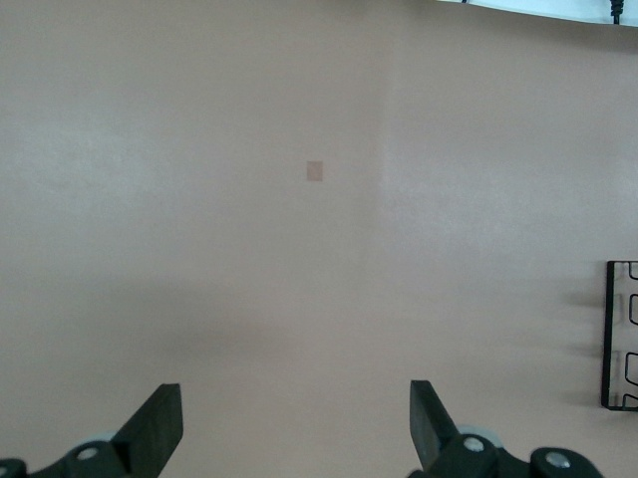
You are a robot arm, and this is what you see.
Roughly how far is the point at x=192, y=189 from the point at x=266, y=176 in the actual scene?
A: 11.3 cm
B: 6.0 cm
C: 21.0 cm
A: 11.3 cm
How far from the camera would you say the point at x=229, y=351 is?
A: 175.4 cm
B: 58.0 cm
C: 83.9 cm
D: 121.3 cm
B: 58.0 cm
Let me know the depth of the point at x=192, y=189.
A: 57.9 cm
B: 19.7 cm
C: 11.4 cm
D: 33.7 cm
A: 57.9 cm
Tell me the distance from the camera to the point at x=304, y=93.
A: 15.5 cm
B: 57.9 cm
C: 30.0 cm
D: 8.0 cm
B: 57.9 cm
Report the point-to-point distance between the point at x=304, y=93 and the point at x=187, y=379.
A: 46.6 cm
B: 78.6 cm
A: 46.6 cm
Where along the depth axis is the point at x=266, y=176, counting from the camera?
A: 121.9 cm
B: 27.6 cm
C: 58.0 cm
C: 58.0 cm
